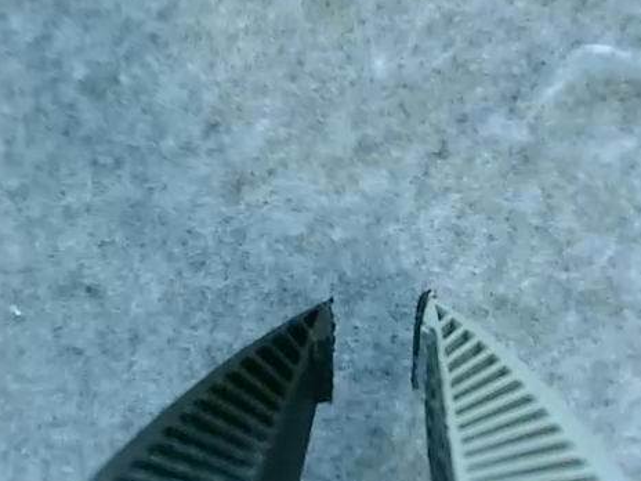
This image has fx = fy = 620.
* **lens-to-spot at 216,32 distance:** 0.17 metres
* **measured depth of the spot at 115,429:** 0.17 metres
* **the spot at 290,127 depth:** 0.16 metres
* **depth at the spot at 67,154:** 0.17 metres
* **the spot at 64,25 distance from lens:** 0.17 metres
